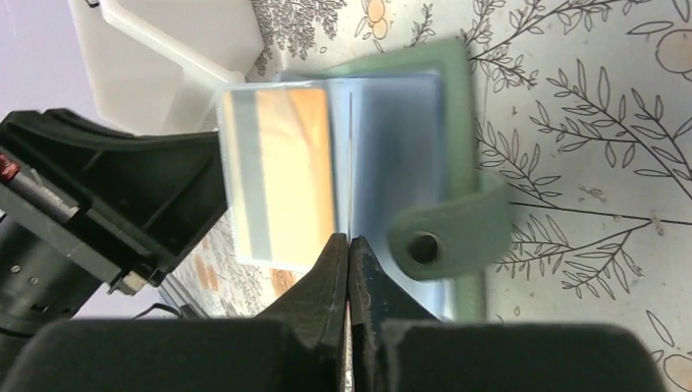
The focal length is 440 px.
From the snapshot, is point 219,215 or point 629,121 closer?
point 629,121

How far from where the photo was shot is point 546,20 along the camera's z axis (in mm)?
116

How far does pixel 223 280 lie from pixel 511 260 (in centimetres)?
33.0

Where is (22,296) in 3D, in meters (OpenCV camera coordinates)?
(-0.156, 0.049, 0.214)

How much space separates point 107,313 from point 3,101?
0.35 meters

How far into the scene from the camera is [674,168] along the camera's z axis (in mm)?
99

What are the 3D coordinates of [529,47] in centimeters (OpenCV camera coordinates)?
(5.1, -4.2, 12.2)

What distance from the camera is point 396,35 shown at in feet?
0.53

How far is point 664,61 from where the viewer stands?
0.10 meters

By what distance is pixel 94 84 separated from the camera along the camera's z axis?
11.50 inches

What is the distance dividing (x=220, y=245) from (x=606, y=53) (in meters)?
0.36

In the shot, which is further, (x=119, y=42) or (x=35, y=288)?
(x=119, y=42)

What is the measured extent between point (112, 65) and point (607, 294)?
12.25 inches

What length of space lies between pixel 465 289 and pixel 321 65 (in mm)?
121

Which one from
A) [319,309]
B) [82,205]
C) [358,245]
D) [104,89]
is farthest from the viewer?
[104,89]

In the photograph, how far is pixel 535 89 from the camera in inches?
4.84

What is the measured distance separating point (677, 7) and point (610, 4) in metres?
0.01

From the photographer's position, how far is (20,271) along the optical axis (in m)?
0.21

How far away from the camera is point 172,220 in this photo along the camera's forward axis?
0.746ft

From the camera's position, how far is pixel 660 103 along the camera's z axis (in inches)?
3.89

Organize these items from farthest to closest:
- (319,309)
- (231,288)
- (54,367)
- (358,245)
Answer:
(231,288) → (358,245) → (319,309) → (54,367)

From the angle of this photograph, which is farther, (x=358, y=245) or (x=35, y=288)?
(x=35, y=288)

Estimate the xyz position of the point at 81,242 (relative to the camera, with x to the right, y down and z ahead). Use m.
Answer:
(-0.121, 0.021, 0.202)
